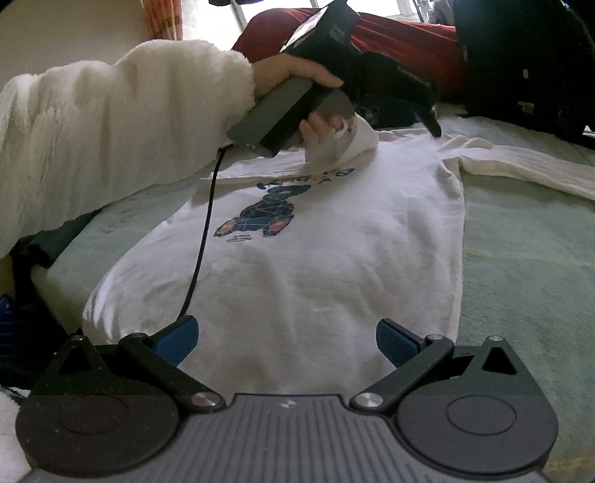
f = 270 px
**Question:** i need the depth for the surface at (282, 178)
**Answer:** 40.4 centimeters

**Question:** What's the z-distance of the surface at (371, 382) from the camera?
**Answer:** 13.2 centimeters

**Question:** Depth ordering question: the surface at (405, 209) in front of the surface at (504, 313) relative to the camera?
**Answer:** no

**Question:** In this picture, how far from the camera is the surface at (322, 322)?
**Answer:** 17.4 centimeters

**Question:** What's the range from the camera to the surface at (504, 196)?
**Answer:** 20.7 centimeters

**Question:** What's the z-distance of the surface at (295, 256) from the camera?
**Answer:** 23.2 centimeters

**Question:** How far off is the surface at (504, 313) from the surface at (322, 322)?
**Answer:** 12.0 centimeters

